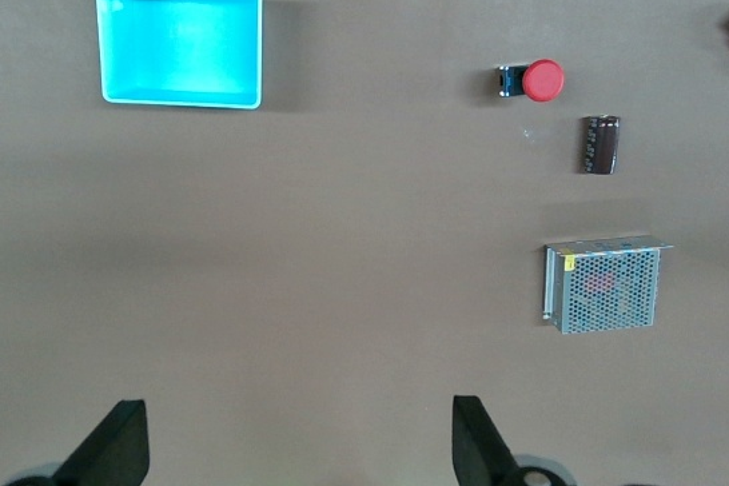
Question: To grasp the red button at (542, 80), what opening width is needed?
(A) 3.8 cm
(B) 2.4 cm
Answer: A

